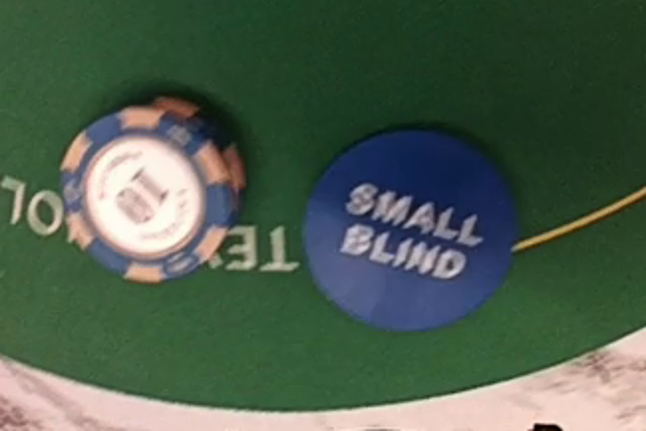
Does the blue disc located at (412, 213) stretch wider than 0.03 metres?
Yep
